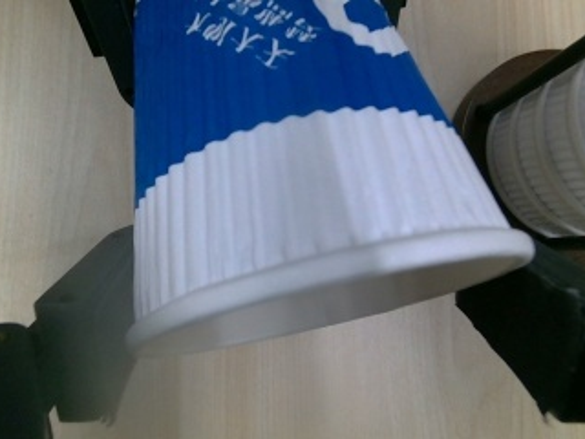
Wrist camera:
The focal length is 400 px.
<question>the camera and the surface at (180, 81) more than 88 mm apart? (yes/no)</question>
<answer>No</answer>
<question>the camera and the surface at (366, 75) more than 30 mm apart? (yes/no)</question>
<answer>Yes</answer>
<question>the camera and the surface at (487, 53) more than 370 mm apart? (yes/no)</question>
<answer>No</answer>
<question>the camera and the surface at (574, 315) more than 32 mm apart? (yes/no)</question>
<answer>Yes</answer>
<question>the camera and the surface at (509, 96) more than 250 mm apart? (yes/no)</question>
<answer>No</answer>
